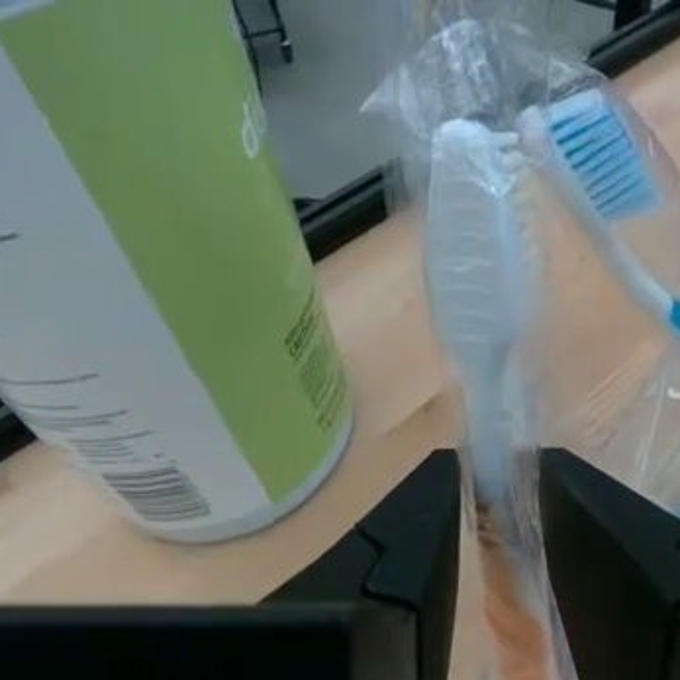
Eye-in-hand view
Which vertical rule-of-thirds line is the wrapped white toothbrush at [477, 255] farther from: left or right?
left
Suppose the wrapped white toothbrush at [477, 255] and the blue toothbrush at [604, 161] swapped spots. In the image, which side of the blue toothbrush at [604, 161] would the wrapped white toothbrush at [477, 255] then be on: right or left?
right
Would the blue toothbrush at [604, 161] appear on the right or left if this photo were shown unmirrored?
right
